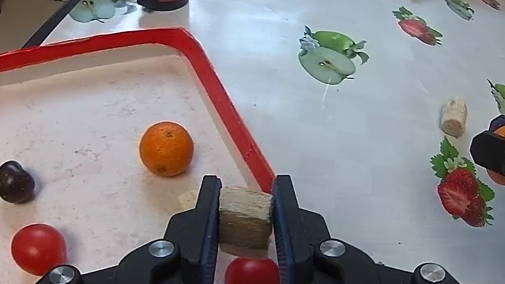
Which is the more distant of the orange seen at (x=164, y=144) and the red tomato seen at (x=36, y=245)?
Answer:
orange
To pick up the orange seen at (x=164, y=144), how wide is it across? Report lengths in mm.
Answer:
35
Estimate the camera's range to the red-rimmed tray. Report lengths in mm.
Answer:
238
